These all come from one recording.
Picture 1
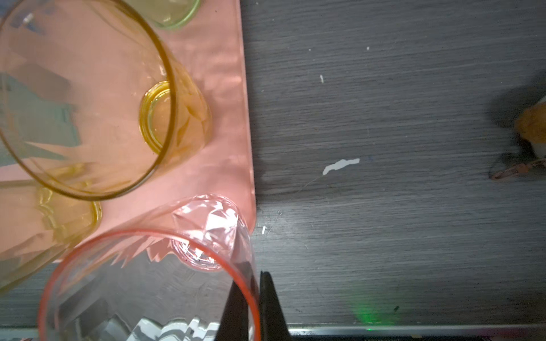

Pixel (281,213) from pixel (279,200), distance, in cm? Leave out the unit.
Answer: 1.2
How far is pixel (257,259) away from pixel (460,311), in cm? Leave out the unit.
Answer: 19.9
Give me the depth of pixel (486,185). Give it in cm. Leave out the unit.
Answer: 16.6
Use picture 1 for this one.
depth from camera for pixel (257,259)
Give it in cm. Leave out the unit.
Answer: 18.7
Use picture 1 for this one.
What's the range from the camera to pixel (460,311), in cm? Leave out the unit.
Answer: 18.2
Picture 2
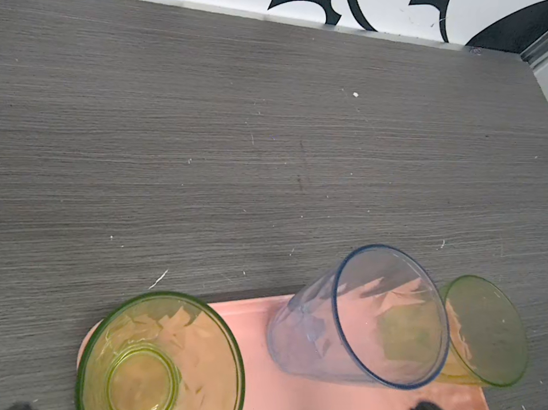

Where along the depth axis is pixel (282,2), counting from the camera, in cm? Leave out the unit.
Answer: 56.2
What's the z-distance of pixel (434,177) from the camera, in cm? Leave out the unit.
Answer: 54.2
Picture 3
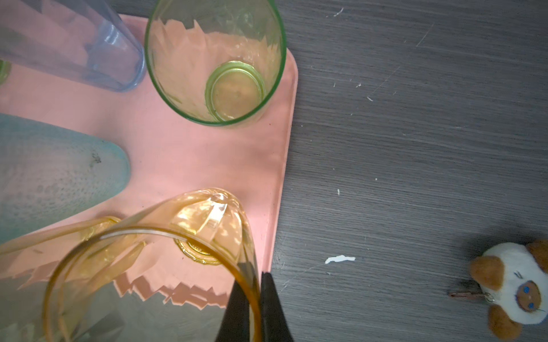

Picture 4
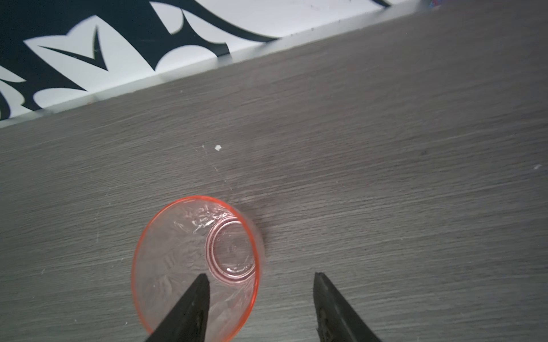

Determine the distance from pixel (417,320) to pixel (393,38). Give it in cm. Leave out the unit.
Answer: 27.7
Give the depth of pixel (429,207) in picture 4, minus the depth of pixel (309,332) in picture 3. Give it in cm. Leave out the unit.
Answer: -4.1
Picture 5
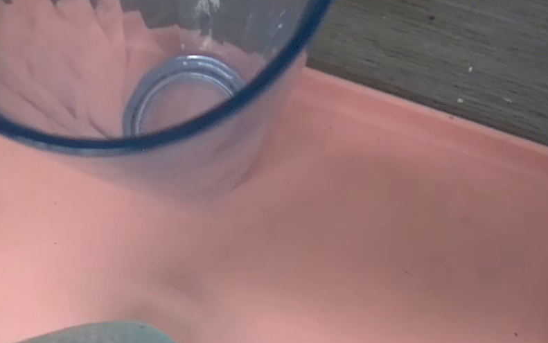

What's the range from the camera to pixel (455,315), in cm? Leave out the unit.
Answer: 21.1
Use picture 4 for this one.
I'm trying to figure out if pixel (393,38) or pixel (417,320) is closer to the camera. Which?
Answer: pixel (417,320)
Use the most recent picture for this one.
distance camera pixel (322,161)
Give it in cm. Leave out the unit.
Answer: 22.0
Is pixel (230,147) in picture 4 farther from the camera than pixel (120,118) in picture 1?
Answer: Yep.
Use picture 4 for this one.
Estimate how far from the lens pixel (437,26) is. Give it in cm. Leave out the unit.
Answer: 22.1
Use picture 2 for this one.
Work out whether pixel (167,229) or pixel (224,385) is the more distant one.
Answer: pixel (167,229)
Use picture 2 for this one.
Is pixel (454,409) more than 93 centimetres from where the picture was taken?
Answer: Nope.
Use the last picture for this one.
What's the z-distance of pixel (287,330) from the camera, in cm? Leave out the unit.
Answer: 20.5
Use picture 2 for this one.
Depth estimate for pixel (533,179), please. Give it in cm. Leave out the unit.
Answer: 62.1
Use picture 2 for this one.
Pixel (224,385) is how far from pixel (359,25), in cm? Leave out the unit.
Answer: 57.7
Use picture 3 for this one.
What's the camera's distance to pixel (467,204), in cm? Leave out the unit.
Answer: 20.9
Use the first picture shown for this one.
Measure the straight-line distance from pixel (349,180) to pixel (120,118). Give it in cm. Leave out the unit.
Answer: 21.5
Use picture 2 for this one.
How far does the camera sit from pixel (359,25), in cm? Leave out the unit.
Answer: 63.5
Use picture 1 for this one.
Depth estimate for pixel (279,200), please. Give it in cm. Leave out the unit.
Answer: 17.8
